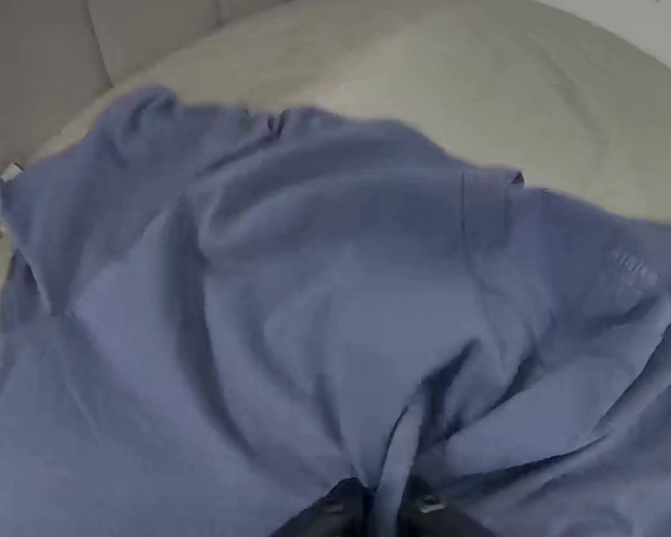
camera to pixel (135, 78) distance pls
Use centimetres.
30.5cm

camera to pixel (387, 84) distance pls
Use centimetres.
25.8cm

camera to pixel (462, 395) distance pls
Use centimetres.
12.2cm

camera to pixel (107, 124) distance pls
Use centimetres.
22.7cm

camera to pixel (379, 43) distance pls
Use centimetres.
31.4cm

